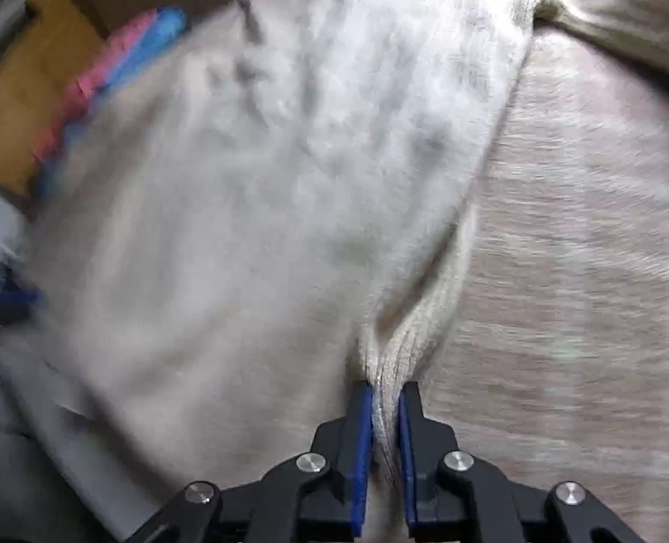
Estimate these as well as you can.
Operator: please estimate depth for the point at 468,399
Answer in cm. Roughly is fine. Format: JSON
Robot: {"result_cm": 12}
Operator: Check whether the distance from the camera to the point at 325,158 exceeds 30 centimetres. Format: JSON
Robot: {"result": false}
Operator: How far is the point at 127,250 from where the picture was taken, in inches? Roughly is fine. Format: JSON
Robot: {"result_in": 9}
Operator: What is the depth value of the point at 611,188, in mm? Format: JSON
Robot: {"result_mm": 126}
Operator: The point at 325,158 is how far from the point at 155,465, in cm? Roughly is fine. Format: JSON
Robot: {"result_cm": 18}
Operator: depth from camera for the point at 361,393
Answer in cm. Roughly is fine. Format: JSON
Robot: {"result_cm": 11}
